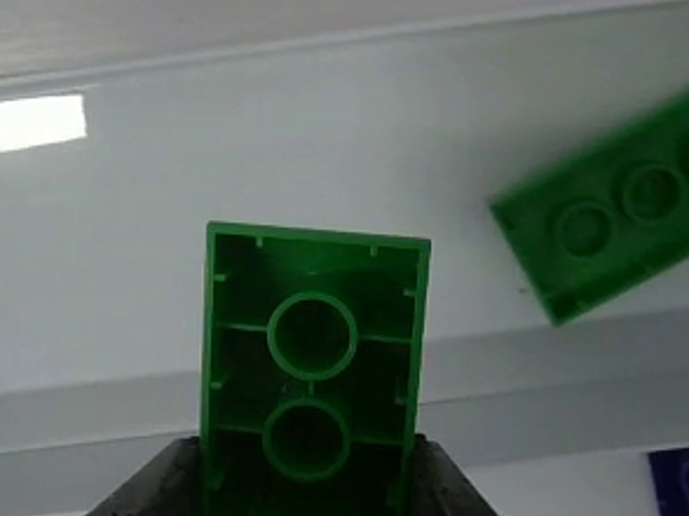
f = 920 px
What is the distance between the camera and the point at [1, 371]?
22.4 centimeters.
What's the camera depth reading for the point at [329, 484]?
14.3 centimeters.
distance from the point at [209, 125] to the point at [1, 371]?
8.0 centimeters.
Give me the depth of the point at [680, 8].
19.7 centimeters.
Between the point at [282, 327] and the point at [209, 125], which is further from where the shot was taken?
The point at [209, 125].
What is the direct line distance between the point at [55, 90] and the point at [329, 484]?
11.7 centimeters.
Range to the point at [55, 90]?
20.9 centimeters.
Report the depth value at the point at [615, 369].
21.6 centimeters.
